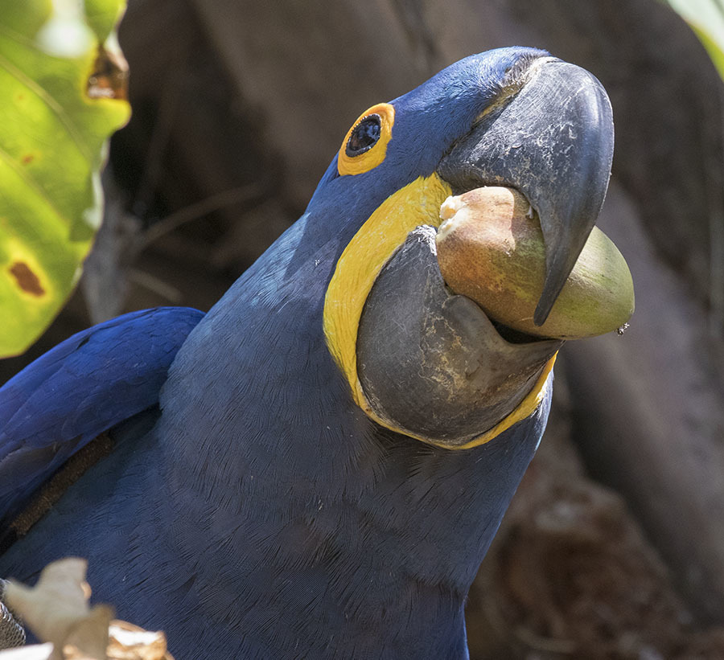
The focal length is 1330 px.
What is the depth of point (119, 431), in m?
0.539
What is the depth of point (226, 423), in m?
0.479
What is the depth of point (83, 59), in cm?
47.3
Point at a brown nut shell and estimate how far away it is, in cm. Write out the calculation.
Location: (517, 267)
Edges: (442, 223), (628, 318)
Apparent span = √((628 - 442)² + (318 - 223)²) = 209 px
Real span ≈ 6.4 cm
Depth = focal length · real span / apparent span = 1330 · 6.4 / 209 = 40.7 cm
